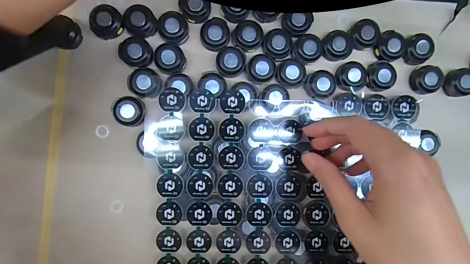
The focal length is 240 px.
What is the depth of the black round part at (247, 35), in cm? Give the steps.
Opposite edges: (247, 19), (247, 52)
Actual span ≈ 3.2 cm
Span in pixels = 52 - 19 = 33 px
Distance from the camera = focal length · actual span / span in pixels = 240 · 3.2 / 33 = 23.3 cm
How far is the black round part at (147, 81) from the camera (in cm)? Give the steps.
Opposite edges: (127, 83), (162, 83)
Actual span ≈ 3.4 cm
Span in pixels = 162 - 127 = 35 px
Distance from the camera = focal length · actual span / span in pixels = 240 · 3.4 / 35 = 23.3 cm
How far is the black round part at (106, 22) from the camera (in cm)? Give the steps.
Opposite edges: (106, 4), (106, 40)
Actual span ≈ 3.5 cm
Span in pixels = 40 - 4 = 36 px
Distance from the camera = focal length · actual span / span in pixels = 240 · 3.5 / 36 = 23.3 cm
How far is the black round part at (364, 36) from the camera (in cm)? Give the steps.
Opposite edges: (351, 38), (379, 28)
Actual span ≈ 3.1 cm
Span in pixels = √((379 - 351)² + (38 - 28)²) = 30 px
Distance from the camera = focal length · actual span / span in pixels = 240 · 3.1 / 30 = 24.8 cm
